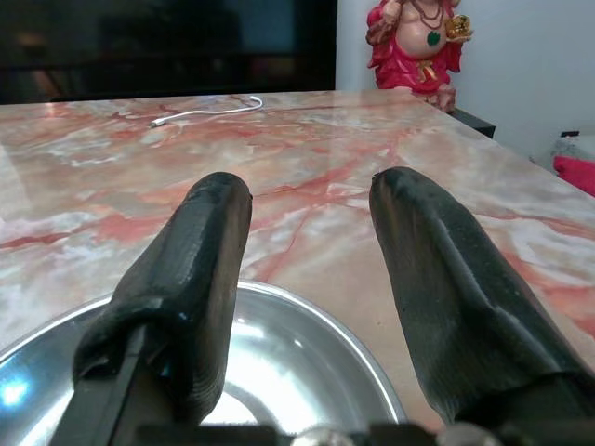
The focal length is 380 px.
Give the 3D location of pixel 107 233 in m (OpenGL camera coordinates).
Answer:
(-0.163, -0.014, -0.321)

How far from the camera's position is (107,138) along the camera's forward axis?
0.54m

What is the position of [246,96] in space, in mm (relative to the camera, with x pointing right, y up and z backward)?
(-102, 247, -759)

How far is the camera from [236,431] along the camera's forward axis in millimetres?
52

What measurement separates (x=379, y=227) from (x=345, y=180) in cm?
30.8

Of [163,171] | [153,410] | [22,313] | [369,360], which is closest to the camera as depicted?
[153,410]

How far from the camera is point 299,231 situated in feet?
1.05

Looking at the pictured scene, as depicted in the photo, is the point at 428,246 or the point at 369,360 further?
the point at 369,360

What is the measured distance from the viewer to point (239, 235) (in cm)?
9.1

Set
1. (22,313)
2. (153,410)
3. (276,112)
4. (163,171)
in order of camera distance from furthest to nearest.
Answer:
(276,112)
(163,171)
(22,313)
(153,410)

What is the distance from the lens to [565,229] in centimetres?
32.2

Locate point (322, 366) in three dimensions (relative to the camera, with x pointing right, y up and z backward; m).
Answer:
(0.012, -0.070, -0.176)

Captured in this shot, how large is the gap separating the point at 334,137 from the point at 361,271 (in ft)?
0.97

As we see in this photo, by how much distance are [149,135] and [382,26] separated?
0.80m

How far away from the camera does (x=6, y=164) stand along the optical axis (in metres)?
0.46

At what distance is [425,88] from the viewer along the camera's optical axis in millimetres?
1127

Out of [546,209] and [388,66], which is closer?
[546,209]

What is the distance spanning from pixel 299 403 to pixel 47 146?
52.3 centimetres

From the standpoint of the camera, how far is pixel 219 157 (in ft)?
1.54

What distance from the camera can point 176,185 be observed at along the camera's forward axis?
0.40 m

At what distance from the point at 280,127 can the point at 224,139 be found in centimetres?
9.4

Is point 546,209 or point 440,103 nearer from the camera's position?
point 546,209

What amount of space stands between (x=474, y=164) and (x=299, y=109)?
32.8 cm
